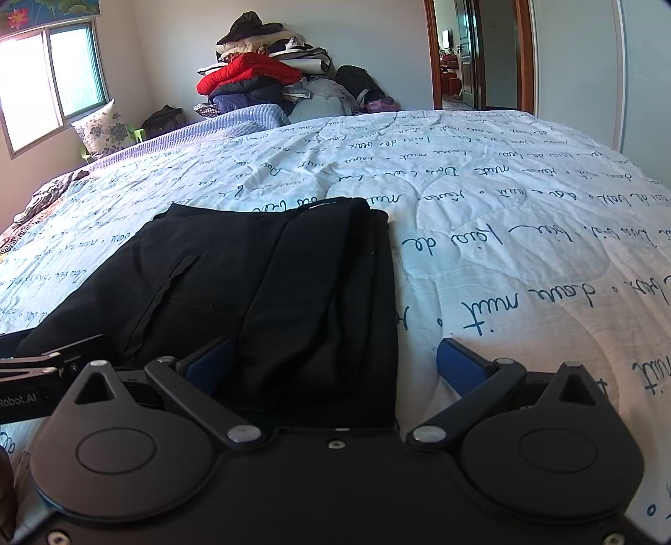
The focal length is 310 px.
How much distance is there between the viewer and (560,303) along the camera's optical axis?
13.8 centimetres

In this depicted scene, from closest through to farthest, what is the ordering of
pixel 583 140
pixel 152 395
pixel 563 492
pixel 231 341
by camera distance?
pixel 563 492 < pixel 152 395 < pixel 231 341 < pixel 583 140

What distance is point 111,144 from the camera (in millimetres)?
1746

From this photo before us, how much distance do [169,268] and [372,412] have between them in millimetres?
163

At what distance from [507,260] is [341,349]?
0.119m

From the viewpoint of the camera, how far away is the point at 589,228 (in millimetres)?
183

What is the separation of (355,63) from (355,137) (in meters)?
2.067

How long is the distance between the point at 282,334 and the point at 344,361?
0.031m

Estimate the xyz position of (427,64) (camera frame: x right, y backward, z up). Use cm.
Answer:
(65.9, -191.9, 157.5)

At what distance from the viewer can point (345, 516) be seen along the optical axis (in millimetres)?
36

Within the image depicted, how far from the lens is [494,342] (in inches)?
5.13

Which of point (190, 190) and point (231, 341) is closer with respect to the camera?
point (231, 341)

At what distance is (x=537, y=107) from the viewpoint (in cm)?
107.3

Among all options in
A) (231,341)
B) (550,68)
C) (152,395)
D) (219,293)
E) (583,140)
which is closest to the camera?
(152,395)

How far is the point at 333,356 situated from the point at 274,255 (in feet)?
0.261

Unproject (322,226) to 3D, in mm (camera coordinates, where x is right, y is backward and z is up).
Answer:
(-11, -190, 29)

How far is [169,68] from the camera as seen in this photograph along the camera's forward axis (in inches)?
83.56

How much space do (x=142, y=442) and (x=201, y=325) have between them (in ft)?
0.352

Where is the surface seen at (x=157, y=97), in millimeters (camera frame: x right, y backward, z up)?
(-1795, -2316, 1712)

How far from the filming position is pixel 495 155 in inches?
12.55

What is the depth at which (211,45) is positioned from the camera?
1974 millimetres

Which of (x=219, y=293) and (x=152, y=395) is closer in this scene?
(x=152, y=395)
